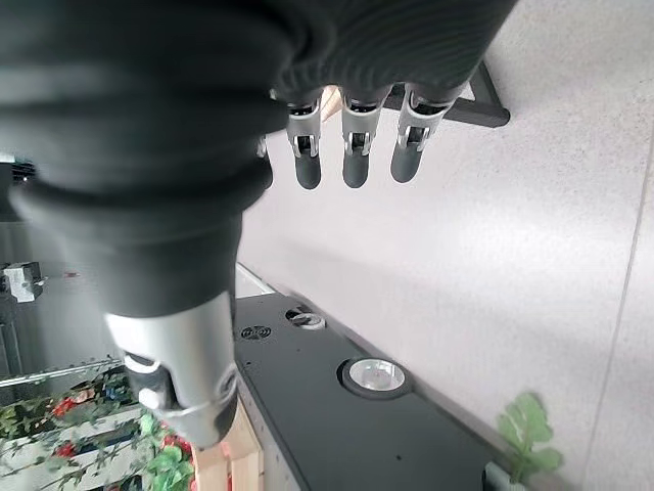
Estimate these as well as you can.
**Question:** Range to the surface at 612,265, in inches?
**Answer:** Approx. 17.2 inches

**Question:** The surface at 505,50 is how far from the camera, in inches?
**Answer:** Approx. 21.7 inches

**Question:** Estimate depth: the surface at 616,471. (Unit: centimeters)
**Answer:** Approx. 43.5 centimeters

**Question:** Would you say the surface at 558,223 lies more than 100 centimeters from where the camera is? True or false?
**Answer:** False

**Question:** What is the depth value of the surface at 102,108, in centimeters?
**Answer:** Approx. 4.6 centimeters

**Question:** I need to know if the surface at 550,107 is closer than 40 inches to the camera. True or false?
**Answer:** True

